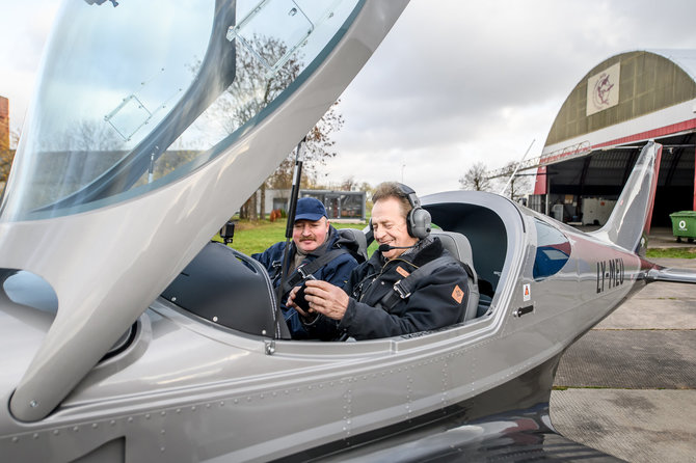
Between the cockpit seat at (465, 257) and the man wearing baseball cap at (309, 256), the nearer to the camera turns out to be the cockpit seat.
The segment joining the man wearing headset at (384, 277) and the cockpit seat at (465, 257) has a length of 0.50 m.
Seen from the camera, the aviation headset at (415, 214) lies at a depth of 2.08 m.
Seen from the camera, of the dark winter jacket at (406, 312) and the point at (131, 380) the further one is the dark winter jacket at (406, 312).
